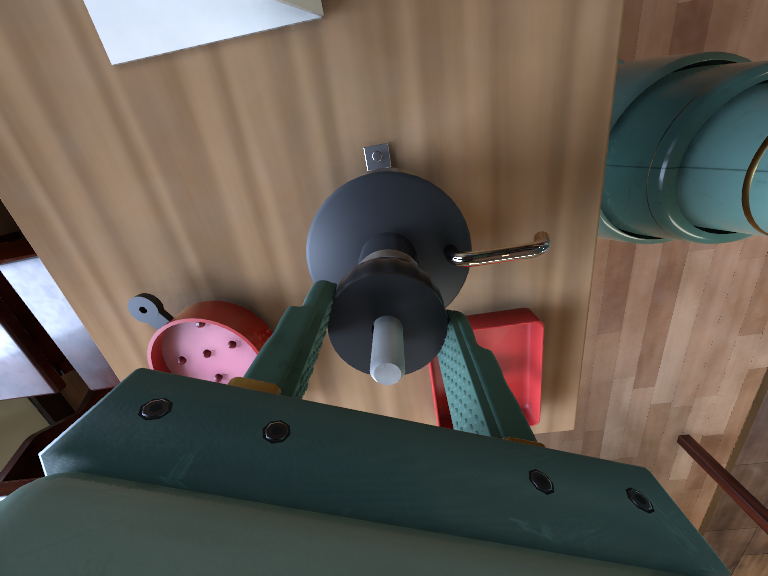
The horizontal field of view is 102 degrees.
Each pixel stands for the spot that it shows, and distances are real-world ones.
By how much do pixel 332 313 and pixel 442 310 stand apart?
1.90 inches

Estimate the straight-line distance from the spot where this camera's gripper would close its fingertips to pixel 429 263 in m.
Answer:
0.087

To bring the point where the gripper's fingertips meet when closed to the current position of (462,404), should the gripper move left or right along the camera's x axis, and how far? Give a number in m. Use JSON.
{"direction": "right", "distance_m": 0.025}

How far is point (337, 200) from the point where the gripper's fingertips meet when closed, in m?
0.098

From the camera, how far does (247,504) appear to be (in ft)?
0.145

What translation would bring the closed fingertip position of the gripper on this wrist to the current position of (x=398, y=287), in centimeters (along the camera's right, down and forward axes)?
(0.4, -1.3, -2.2)

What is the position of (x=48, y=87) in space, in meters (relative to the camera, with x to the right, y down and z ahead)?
(-0.306, -0.183, 0.282)

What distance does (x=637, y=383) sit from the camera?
1415 mm

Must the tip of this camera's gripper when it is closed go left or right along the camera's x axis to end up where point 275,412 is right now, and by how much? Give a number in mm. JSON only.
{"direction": "left", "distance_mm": 22}

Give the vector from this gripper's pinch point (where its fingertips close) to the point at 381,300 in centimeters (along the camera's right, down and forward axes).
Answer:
(-0.3, -0.7, -1.9)

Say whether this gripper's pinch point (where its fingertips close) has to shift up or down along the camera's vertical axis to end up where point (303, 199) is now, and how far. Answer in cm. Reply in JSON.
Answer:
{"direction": "up", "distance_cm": 10.4}

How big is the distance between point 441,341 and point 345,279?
53 millimetres

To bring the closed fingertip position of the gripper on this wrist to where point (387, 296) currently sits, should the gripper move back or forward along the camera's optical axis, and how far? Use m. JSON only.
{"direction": "back", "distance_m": 0.020}

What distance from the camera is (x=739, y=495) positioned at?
1.276 metres

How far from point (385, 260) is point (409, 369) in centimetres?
5.3

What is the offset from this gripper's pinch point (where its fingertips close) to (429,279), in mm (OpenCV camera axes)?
(19, -16, -13)

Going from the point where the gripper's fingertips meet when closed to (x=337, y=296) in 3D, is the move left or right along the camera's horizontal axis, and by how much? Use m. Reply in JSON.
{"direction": "left", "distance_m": 0.022}

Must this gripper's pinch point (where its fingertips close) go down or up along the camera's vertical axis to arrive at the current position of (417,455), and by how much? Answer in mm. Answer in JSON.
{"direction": "down", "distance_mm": 19}

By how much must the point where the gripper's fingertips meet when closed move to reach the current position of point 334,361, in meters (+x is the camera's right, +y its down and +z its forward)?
(-0.067, 0.084, 0.252)

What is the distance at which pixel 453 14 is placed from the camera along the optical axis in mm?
256
